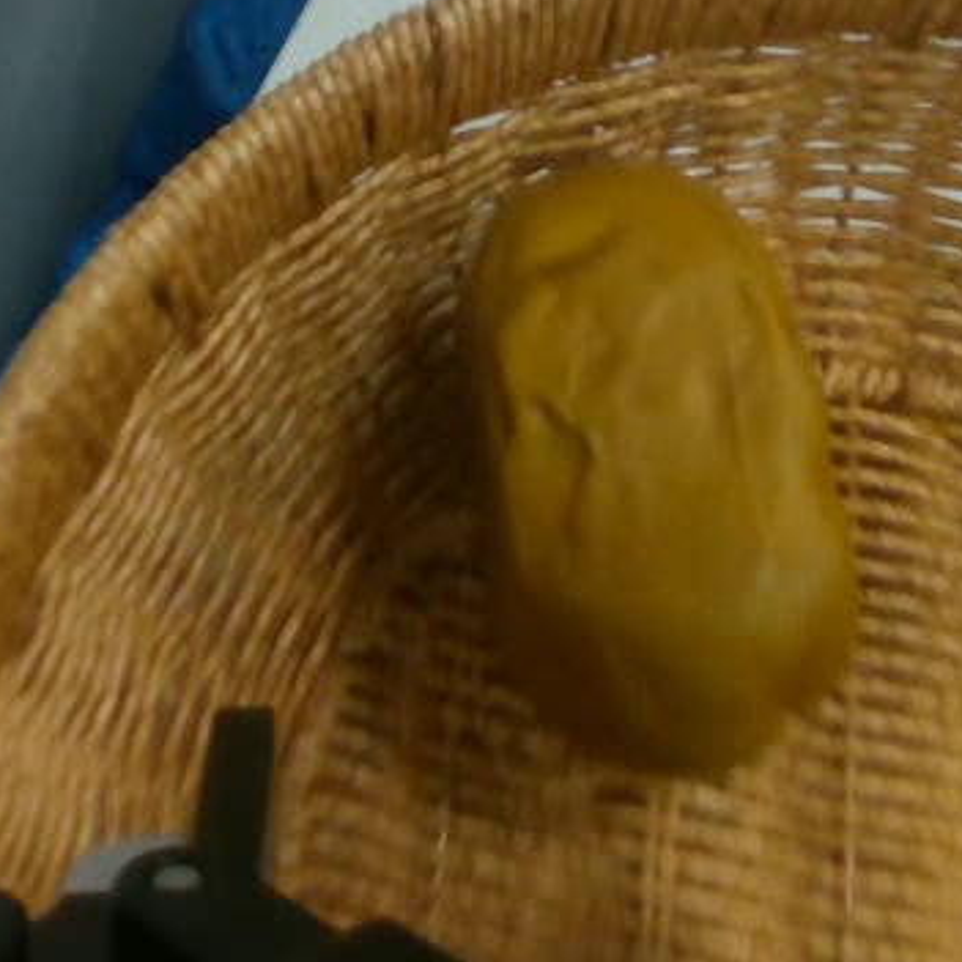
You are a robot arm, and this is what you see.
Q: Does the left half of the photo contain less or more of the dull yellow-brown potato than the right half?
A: Less
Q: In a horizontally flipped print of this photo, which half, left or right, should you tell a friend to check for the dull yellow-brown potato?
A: Left
